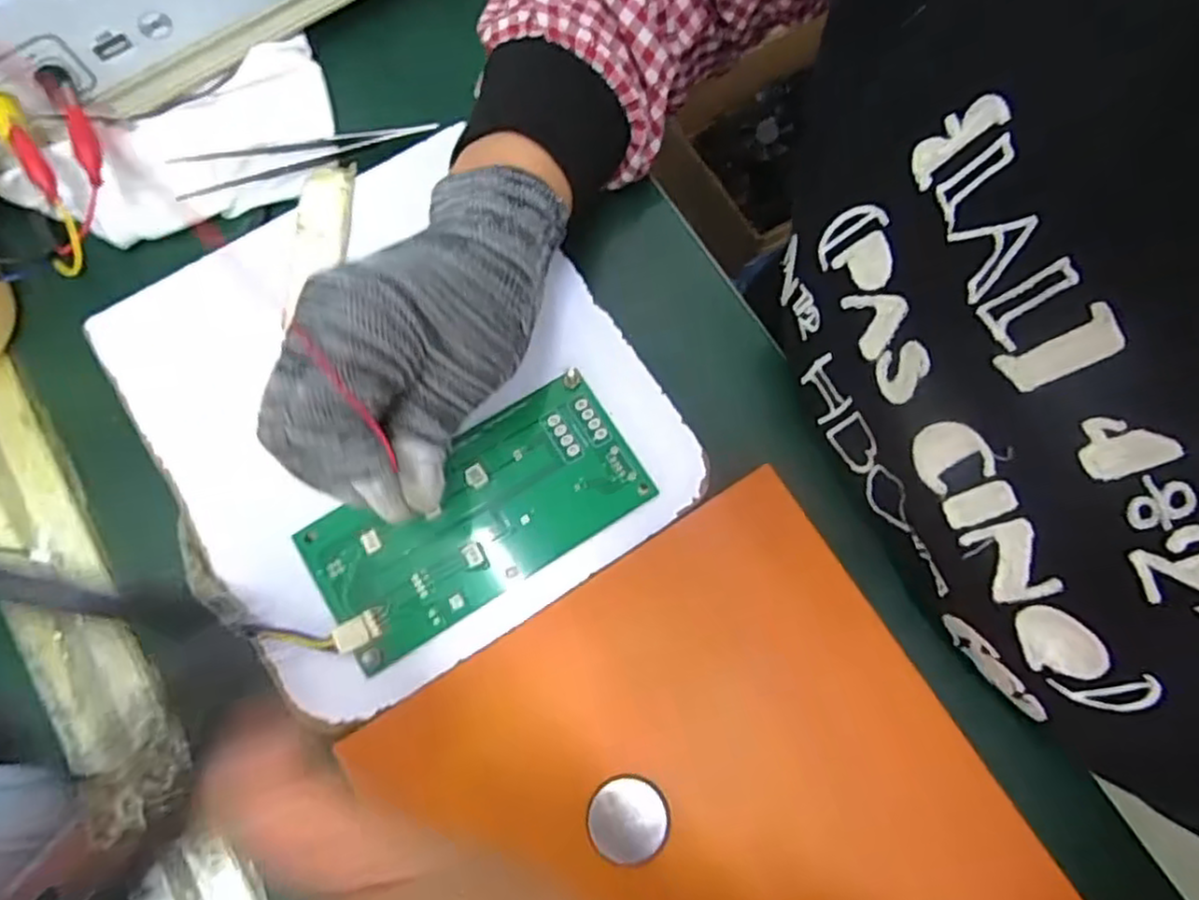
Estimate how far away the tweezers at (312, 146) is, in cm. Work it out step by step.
Edge pixels: (169, 162), (440, 124)
Actual span across the line of sight ≈ 12.9 cm
Span in the image = √((440 - 169)² + (162 - 124)²) = 274 px
Focal length ≈ 720 px
Depth = focal length × actual span / span in the image = 720 × 12.9 / 274 = 33.9 cm
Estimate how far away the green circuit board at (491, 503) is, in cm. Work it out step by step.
Edge pixels: (327, 607), (619, 434)
Actual span across the line of sight ≈ 13.7 cm
Span in the image = √((619 - 327)² + (607 - 434)²) = 339 px
Depth = focal length × actual span / span in the image = 720 × 13.7 / 339 = 29.1 cm
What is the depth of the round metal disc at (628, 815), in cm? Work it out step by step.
Edge pixels: (629, 775), (629, 866)
Actual span across the line of sight ≈ 3.4 cm
Span in the image = 866 - 775 = 91 px
Depth = focal length × actual span / span in the image = 720 × 3.4 / 91 = 26.9 cm
